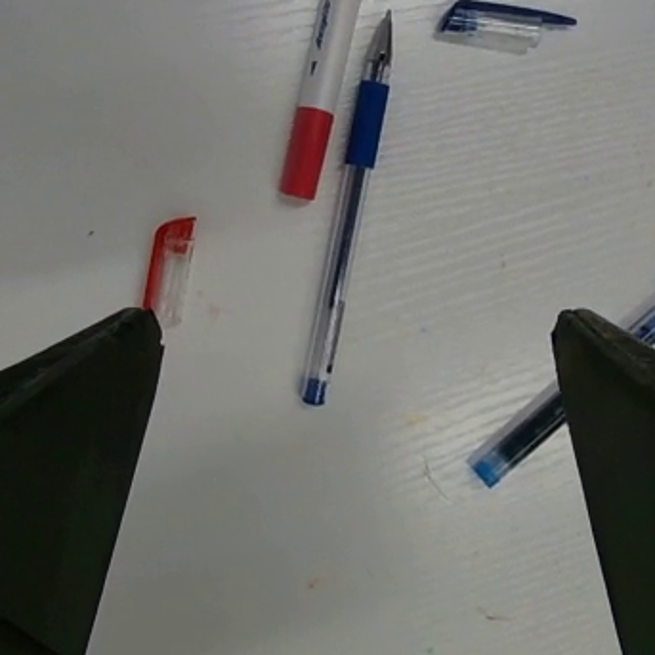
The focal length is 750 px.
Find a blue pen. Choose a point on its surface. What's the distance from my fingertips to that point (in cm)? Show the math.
Where the fingertips would meet: at (354, 323), depth ≈ 14.9 cm
Blue pen: at (371, 92), depth ≈ 25.3 cm
Ahead = object depth - fingertip depth = 25.3 - 14.9 = 10.4 cm
Right of the fingertips ≈ 0.2 cm
Down from the fingertips ≈ -6.7 cm
Total distance = sqrt(ahead^2 + right^2 + down^2) = sqrt(10.4^2 + 0.2^2 + (-6.7)^2) = 12.4 cm
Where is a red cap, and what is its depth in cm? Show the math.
Location: (312, 125)
Edge pixels: (297, 198), (316, 110)
Size in the image = sqrt((316 - 297)^2 + (198 - 110)^2) = 90 px
Real size ≈ 3.0 cm
Distance = focal length * real size / size in the image = 750 * 3.0 / 90 = 25.0 cm
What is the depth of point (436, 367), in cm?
27.3
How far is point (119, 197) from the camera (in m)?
0.24
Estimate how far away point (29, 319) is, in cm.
24.2
